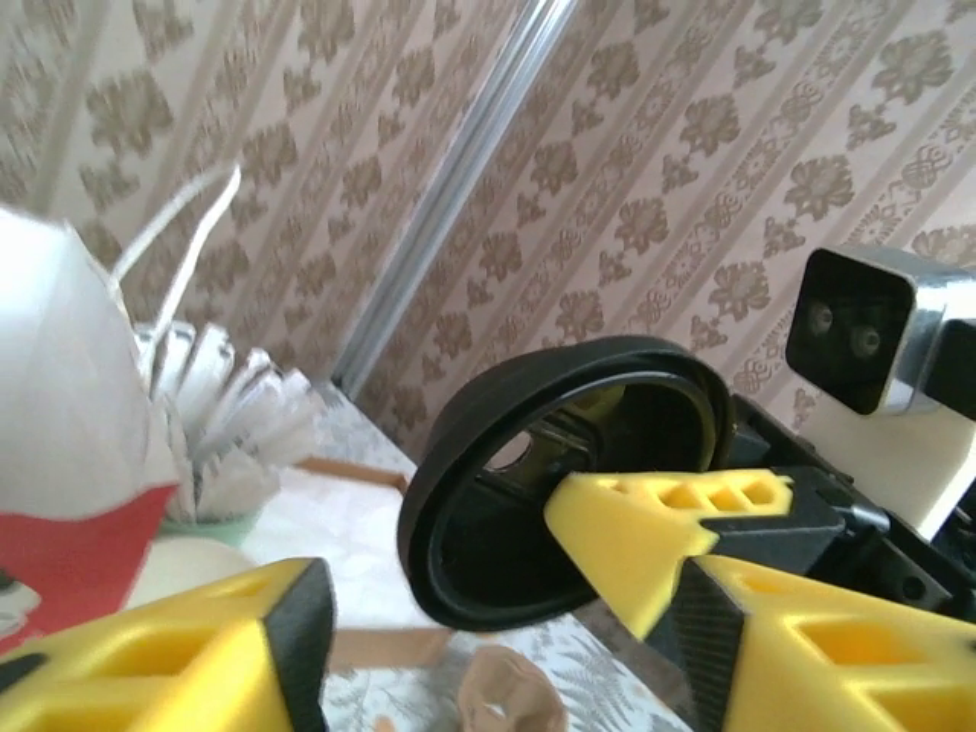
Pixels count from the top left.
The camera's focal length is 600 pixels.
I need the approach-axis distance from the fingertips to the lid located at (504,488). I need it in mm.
Roughly 49 mm
